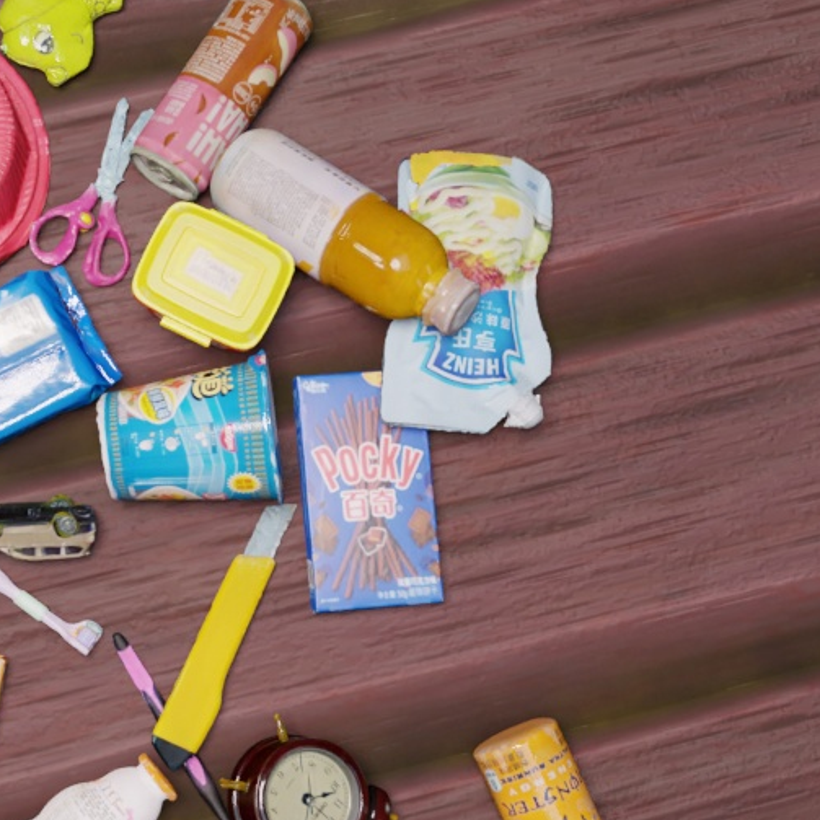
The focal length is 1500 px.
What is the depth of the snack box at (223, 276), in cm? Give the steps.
Edge pixels: (146, 246), (277, 312)
True span across the line of sight ≈ 9.6 cm
Apparent span = sqrt((277 - 146)^2 + (312 - 246)^2) = 147 px
Depth = focal length * true span / apparent span = 1500 * 9.6 / 147 = 98.0 cm
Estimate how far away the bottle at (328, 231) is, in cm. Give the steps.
Edge pixels: (222, 154), (470, 317)
True span across the line of sight ≈ 19.1 cm
Apparent span = sqrt((470 - 222)^2 + (317 - 154)^2) = 297 px
Depth = focal length * true span / apparent span = 1500 * 19.1 / 297 = 96.5 cm
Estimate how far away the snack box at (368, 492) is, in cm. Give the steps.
Edge pixels: (357, 372), (378, 608)
True span across the line of sight ≈ 15.6 cm
Apparent span = sqrt((378 - 357)^2 + (608 - 372)^2) = 237 px
Depth = focal length * true span / apparent span = 1500 * 15.6 / 237 = 98.7 cm
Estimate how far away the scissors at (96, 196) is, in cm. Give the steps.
Edge pixels: (153, 110), (45, 265)
True span across the line of sight ≈ 12.7 cm
Apparent span = sqrt((153 - 45)^2 + (265 - 110)^2) = 189 px
Depth = focal length * true span / apparent span = 1500 * 12.7 / 189 = 100.8 cm
